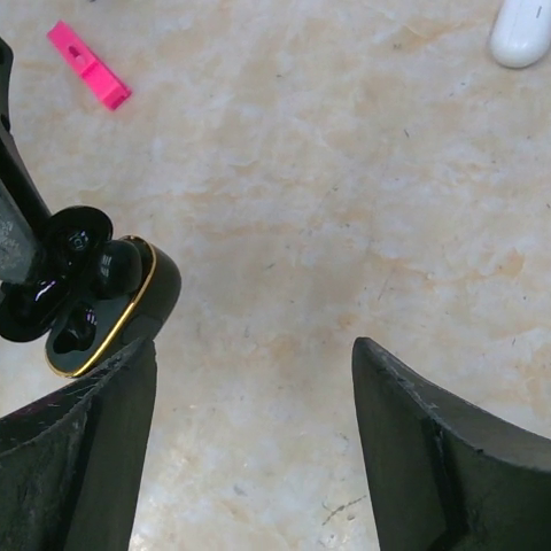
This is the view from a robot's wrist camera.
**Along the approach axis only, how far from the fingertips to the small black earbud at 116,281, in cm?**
Around 2.4 cm.

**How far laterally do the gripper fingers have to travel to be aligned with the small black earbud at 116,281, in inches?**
1.8 in to the left.

